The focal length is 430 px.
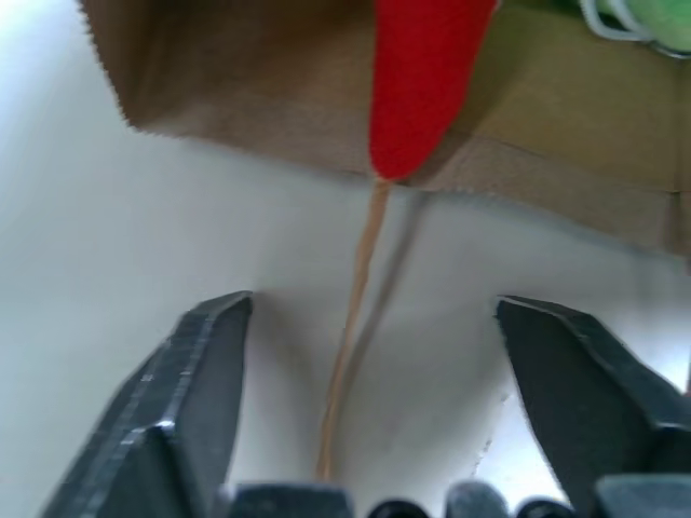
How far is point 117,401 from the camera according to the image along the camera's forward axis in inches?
2.41

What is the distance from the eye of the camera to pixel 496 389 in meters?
0.104

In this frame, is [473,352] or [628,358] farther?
[473,352]

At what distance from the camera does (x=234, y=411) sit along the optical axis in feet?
0.266

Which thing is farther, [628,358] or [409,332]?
[409,332]

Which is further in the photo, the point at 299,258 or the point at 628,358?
the point at 299,258

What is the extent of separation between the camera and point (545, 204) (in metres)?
0.105

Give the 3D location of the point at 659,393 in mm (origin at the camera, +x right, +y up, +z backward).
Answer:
(47, -20, -62)

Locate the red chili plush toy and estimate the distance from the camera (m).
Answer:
(422, 86), 0.088 m

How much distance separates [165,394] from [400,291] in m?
0.061

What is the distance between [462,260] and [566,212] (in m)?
0.028

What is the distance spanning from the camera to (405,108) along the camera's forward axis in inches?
3.56

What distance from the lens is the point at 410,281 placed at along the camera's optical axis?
106 mm

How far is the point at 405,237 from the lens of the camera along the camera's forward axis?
10.7cm

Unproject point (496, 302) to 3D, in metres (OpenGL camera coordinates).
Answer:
(0.039, -0.011, -0.107)

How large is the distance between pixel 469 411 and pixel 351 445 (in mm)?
30

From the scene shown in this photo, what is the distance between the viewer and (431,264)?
107 millimetres

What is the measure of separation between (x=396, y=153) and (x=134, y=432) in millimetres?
73
